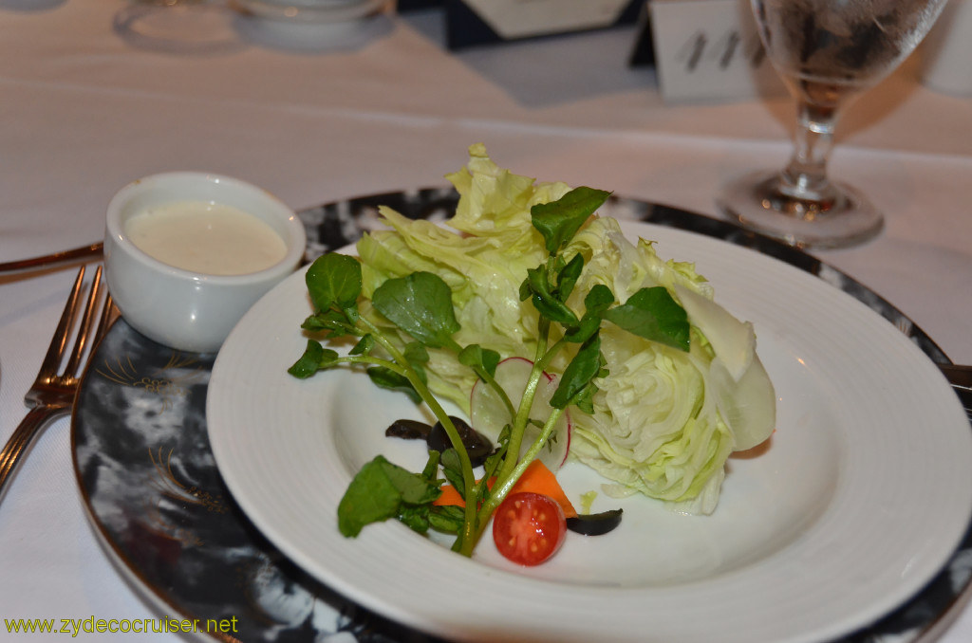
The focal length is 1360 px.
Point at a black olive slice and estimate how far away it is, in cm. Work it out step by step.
Position in the image: (442, 437)
Opposite edges: (389, 426), (492, 448)
Size in the image = √((492 - 389)² + (448 - 426)²) = 105 px
Physical size ≈ 3.5 cm
Depth = focal length × physical size / size in the image = 1360 × 3.5 / 105 = 45.3 cm
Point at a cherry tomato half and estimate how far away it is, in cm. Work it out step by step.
Position in the image: (529, 527)
Opposite edges: (493, 535), (565, 521)
Size in the image = √((565 - 493)² + (535 - 521)²) = 73 px
Physical size ≈ 2.2 cm
Depth = focal length × physical size / size in the image = 1360 × 2.2 / 73 = 41.0 cm
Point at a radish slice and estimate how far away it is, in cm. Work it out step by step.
Position in the image: (539, 411)
Opposite edges: (480, 379), (568, 451)
Size in the image = √((568 - 480)² + (451 - 379)²) = 114 px
Physical size ≈ 3.8 cm
Depth = focal length × physical size / size in the image = 1360 × 3.8 / 114 = 45.3 cm
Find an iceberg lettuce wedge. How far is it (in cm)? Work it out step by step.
Position in the image: (644, 377)
Opposite edges: (381, 209), (748, 448)
Size in the image = √((748 - 381)² + (448 - 209)²) = 438 px
Physical size ≈ 14.1 cm
Depth = focal length × physical size / size in the image = 1360 × 14.1 / 438 = 43.8 cm
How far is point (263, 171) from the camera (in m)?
0.600
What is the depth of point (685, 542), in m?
0.424
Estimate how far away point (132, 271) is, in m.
0.451
